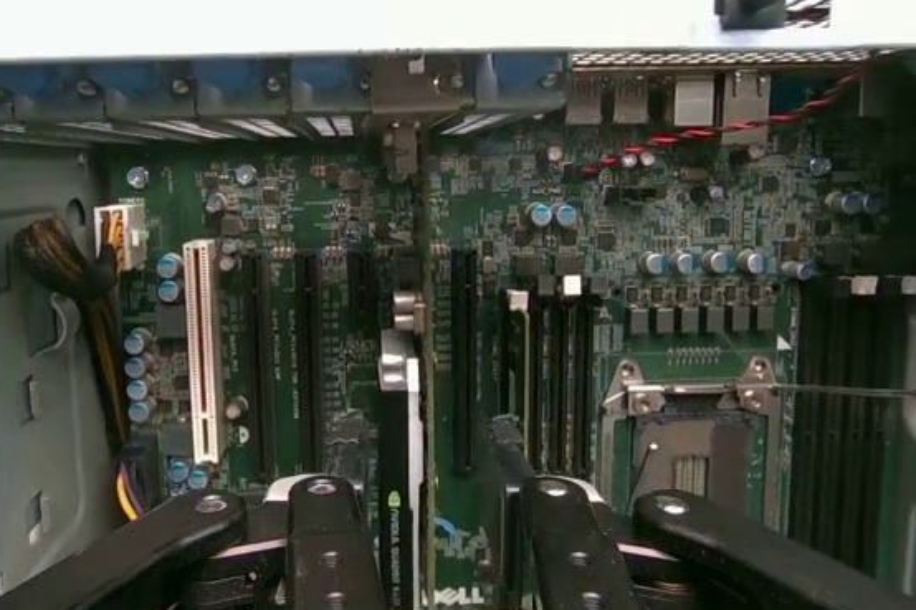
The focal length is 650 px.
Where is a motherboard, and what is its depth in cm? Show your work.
Position in the image: (597, 275)
Edges: (129, 407), (888, 284)
Apparent size = √((888 − 129)² + (407 − 284)²) = 769 px
Physical size ≈ 29.9 cm
Depth = focal length × physical size / apparent size = 650 × 29.9 / 769 = 25.3 cm
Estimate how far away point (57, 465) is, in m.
0.218
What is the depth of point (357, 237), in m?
0.257
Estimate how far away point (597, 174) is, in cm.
25.6
